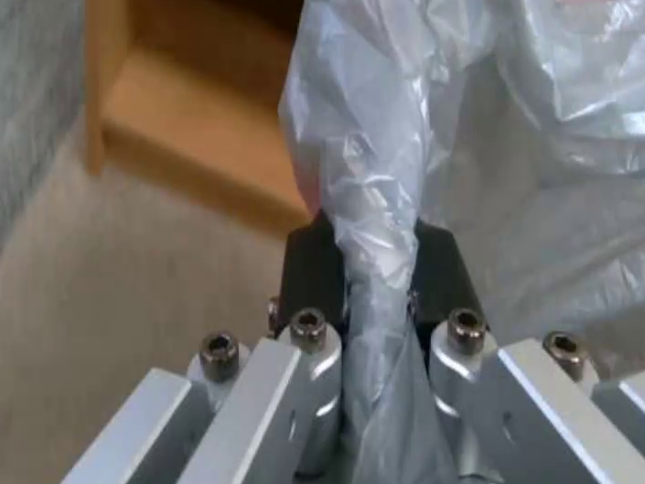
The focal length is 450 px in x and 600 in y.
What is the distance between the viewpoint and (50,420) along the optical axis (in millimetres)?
338

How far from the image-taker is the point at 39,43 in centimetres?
47.8

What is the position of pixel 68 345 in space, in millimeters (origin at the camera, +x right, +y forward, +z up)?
(-208, 365, -63)

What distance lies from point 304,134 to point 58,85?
1.493 feet

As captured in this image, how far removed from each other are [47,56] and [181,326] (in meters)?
0.28

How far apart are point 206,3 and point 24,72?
0.652 feet

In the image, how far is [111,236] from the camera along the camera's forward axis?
1.365ft

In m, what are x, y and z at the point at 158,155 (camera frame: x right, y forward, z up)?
(-0.156, 0.421, 0.062)

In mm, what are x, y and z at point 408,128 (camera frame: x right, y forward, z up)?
(21, 111, 21)

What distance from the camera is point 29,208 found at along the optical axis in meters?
0.40

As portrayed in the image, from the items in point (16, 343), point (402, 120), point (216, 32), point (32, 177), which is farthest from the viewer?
point (216, 32)

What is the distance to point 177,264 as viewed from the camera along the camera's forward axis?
0.43m

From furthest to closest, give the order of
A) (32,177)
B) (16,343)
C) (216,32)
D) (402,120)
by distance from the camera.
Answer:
1. (216,32)
2. (32,177)
3. (16,343)
4. (402,120)

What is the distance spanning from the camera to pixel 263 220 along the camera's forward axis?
0.46 meters

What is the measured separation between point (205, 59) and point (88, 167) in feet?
0.47

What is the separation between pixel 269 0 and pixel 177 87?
0.597ft

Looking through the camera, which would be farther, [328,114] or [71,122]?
[71,122]

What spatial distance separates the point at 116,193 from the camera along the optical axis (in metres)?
0.44

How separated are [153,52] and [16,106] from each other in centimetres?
14.1

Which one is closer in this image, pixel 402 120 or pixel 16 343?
pixel 402 120

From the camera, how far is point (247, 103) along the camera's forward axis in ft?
1.53

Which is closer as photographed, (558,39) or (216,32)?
(558,39)

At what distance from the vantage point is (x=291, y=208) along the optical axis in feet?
1.45
